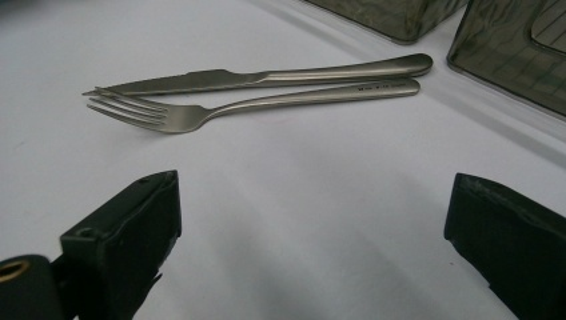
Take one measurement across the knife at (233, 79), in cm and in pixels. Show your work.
True span ≈ 21.5 cm
Opposite edges: (111, 89), (432, 64)
Span in pixels = √((432 - 111)² + (89 - 64)²) = 322 px
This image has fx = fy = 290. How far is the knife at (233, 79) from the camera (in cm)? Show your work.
Depth = focal length · true span / span in pixels = 290 · 21.5 / 322 = 19.4 cm
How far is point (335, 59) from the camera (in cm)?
20.1
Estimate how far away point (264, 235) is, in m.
0.131
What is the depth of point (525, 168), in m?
0.137
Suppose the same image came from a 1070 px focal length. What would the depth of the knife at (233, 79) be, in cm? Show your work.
Depth = focal length · true span / span in pixels = 1070 · 21.5 / 322 = 71.4 cm
